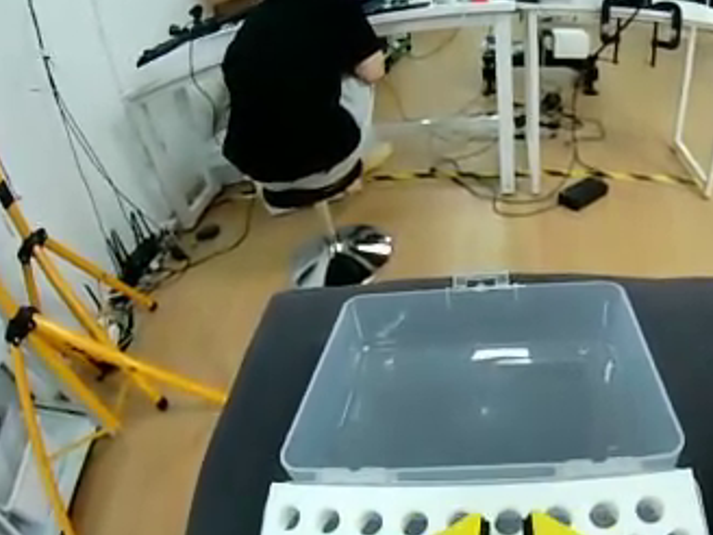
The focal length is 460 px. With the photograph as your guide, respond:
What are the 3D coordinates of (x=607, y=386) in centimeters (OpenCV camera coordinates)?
(11.1, 5.2, 17.9)

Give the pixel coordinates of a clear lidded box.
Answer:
[481, 377]

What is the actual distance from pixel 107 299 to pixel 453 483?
80.80 inches

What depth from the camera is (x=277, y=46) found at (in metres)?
1.12

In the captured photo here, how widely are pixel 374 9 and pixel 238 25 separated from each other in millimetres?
497

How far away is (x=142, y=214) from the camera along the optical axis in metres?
2.12

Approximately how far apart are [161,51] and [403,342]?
1.90 m

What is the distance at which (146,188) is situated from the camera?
7.153 feet

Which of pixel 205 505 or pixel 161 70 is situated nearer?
pixel 205 505

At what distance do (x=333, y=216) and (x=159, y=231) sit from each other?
954mm

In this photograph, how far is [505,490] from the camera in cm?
10.9

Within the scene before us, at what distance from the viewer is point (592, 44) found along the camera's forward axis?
247.7cm

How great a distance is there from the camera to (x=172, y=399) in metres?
1.36

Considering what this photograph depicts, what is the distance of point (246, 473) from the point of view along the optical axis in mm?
213

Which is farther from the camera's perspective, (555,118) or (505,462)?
(555,118)

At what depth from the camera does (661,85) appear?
2.37 meters

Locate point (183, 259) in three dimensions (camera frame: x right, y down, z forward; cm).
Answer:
(-77.7, -5.8, 196.0)

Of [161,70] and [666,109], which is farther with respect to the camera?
[666,109]
